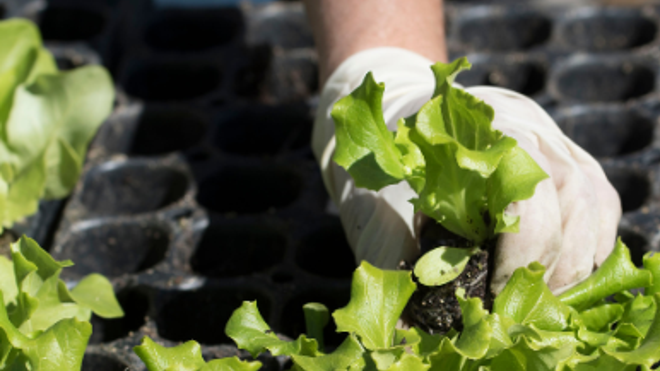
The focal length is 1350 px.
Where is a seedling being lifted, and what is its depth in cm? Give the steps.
Position in the image: (441, 183)
Edges: (370, 74), (486, 300)
Apparent size = √((486 − 370)² + (300 − 74)²) = 254 px
Actual size ≈ 8.5 cm
Depth = focal length × actual size / apparent size = 1350 × 8.5 / 254 = 45.2 cm
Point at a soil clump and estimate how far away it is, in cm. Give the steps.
Position in the image: (445, 296)
Edges: (431, 332), (464, 238)
Apparent size = √((464 − 431)² + (332 − 238)²) = 100 px
Actual size ≈ 3.6 cm
Depth = focal length × actual size / apparent size = 1350 × 3.6 / 100 = 48.6 cm
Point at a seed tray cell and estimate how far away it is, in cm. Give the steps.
Position in the image: (209, 310)
Edges: (154, 320), (277, 296)
Apparent size = √((277 − 154)² + (320 − 296)²) = 125 px
Actual size ≈ 5.4 cm
Depth = focal length × actual size / apparent size = 1350 × 5.4 / 125 = 58.3 cm
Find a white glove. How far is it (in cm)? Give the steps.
Position in the image: (544, 219)
Edges: (315, 120), (616, 233)
Apparent size = √((616 − 315)² + (233 − 120)²) = 322 px
Actual size ≈ 12.4 cm
Depth = focal length × actual size / apparent size = 1350 × 12.4 / 322 = 52.0 cm
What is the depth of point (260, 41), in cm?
77.8
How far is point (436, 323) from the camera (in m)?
0.494
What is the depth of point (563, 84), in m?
0.738
